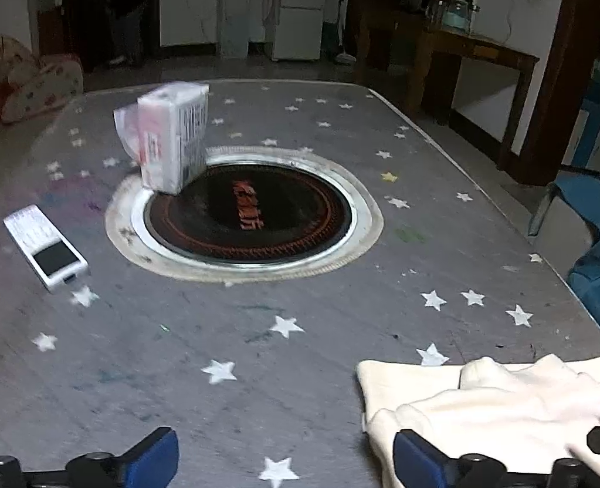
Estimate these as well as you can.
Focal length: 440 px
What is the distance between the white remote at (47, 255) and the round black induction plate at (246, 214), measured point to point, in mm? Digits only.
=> 224
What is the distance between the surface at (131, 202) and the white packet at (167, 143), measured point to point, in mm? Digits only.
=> 83
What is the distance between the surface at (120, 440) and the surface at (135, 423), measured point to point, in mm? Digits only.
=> 16
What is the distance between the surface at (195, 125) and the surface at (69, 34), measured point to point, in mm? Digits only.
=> 4305
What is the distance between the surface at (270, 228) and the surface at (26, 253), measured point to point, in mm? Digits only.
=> 263
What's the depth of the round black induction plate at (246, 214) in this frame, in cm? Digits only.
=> 49.5
